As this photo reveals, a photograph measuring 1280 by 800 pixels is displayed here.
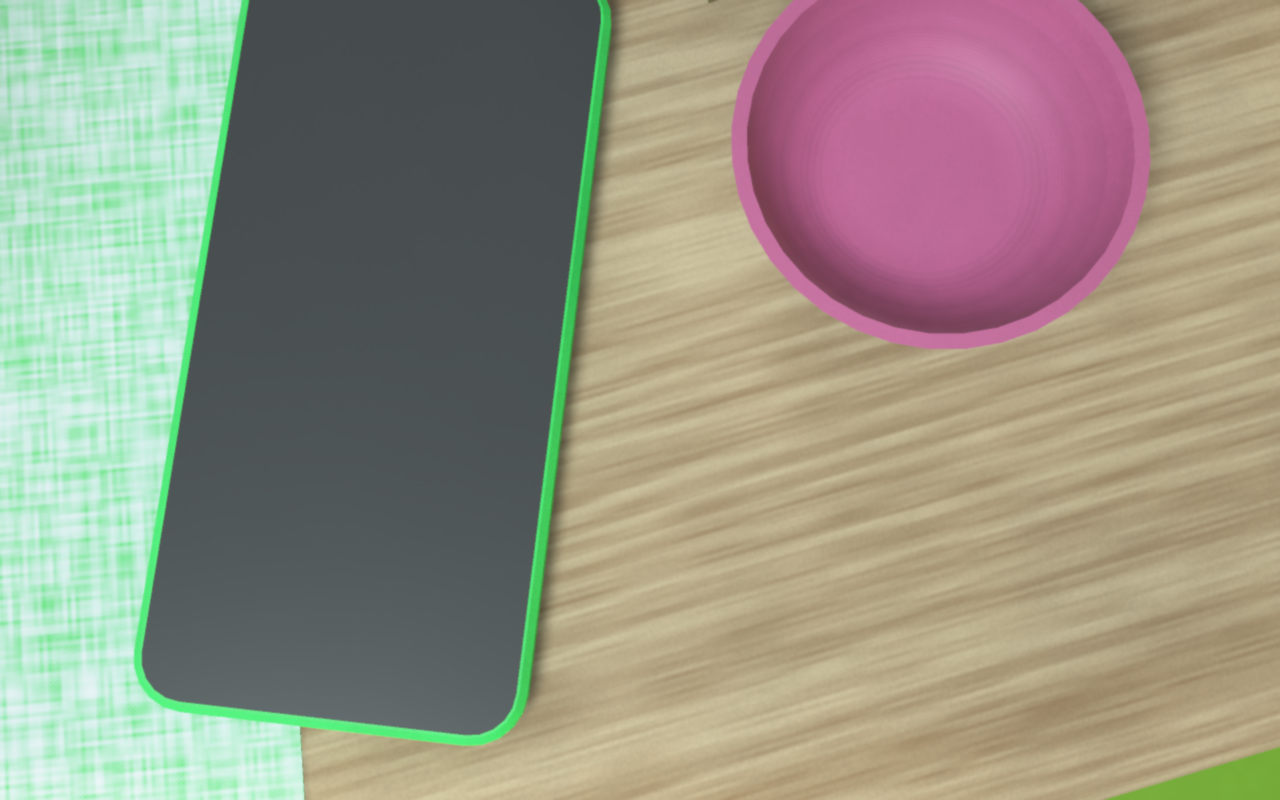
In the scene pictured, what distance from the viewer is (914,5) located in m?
0.318

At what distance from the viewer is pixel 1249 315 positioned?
12.68 inches

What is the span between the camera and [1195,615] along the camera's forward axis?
312 mm

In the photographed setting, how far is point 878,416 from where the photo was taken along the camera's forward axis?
0.318 meters

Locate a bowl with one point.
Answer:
(941, 162)

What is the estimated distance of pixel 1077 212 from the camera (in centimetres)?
31.3

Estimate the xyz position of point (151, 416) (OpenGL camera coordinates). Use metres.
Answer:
(-0.098, -0.003, -0.317)

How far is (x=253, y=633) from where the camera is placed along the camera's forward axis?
0.991 ft

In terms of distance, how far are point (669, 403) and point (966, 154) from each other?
0.080 m

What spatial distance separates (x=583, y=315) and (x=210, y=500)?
8.2 centimetres

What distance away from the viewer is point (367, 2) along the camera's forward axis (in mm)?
323

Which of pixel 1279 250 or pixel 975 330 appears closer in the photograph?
pixel 975 330

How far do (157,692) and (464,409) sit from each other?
0.079 meters

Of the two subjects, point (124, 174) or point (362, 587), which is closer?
point (362, 587)

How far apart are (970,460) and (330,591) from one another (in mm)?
129

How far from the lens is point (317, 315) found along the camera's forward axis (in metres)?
0.312

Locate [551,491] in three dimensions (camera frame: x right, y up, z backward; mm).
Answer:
(-17, -18, -308)
